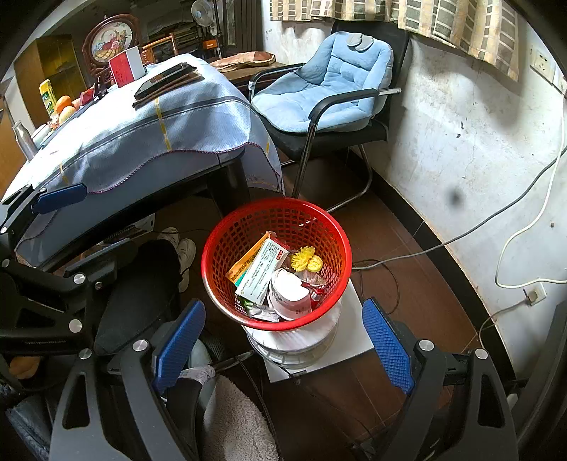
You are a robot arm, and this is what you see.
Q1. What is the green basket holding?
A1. The basket is red, not green; it holds small boxes and other items.

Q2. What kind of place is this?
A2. It is a cluttered indoor room with a dark tiled floor and worn white walls.

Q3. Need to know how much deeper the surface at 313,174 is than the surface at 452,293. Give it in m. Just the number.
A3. 0.416

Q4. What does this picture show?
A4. A room seen from above, with robot grippers at the edges, a basket of small items in the middle, a cloth-covered table on the left and a cushioned chair at the back.

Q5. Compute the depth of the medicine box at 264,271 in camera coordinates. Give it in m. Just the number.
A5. 0.338

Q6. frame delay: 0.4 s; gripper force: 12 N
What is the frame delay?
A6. The frame delay is 0.4 s.

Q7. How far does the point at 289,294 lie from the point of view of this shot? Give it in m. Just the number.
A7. 0.283

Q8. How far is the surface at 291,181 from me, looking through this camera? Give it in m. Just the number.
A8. 1.160

